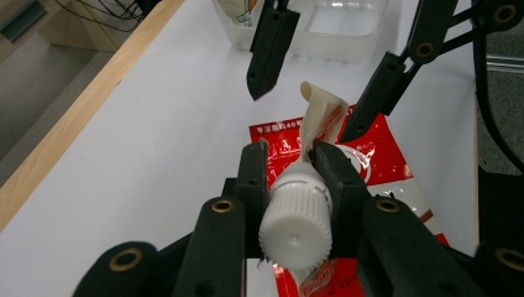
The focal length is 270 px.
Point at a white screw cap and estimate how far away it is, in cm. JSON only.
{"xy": [295, 225], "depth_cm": 7.3}
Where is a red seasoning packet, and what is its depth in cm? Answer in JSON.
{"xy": [373, 154], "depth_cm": 29.0}
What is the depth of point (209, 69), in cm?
41.2
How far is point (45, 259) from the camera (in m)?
0.299
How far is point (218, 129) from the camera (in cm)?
34.9
